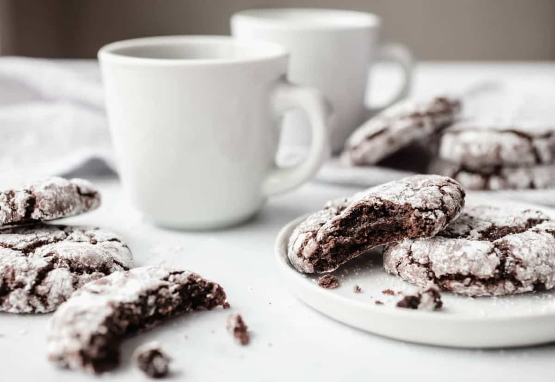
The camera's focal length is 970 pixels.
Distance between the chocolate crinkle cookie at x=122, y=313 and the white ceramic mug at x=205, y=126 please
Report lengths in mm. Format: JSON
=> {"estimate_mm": 114}
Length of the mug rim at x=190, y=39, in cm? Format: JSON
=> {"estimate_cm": 8.6}
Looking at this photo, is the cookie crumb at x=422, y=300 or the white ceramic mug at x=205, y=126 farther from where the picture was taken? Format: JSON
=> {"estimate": "white ceramic mug"}
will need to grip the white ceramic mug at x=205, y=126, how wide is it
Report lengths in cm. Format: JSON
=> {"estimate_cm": 8.7}
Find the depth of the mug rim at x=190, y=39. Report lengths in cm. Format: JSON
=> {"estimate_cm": 46.8}
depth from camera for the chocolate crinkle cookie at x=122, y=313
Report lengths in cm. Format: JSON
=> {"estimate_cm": 33.3}
